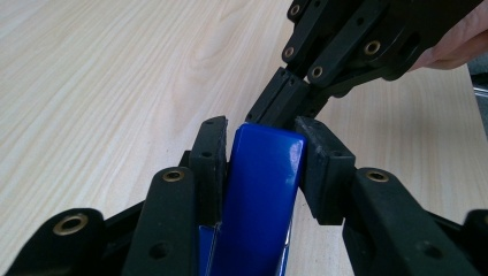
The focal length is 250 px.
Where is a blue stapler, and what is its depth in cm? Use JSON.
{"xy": [259, 194], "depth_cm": 8.0}
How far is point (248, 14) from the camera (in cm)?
29.7
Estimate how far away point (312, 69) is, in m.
0.108
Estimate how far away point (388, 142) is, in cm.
19.9
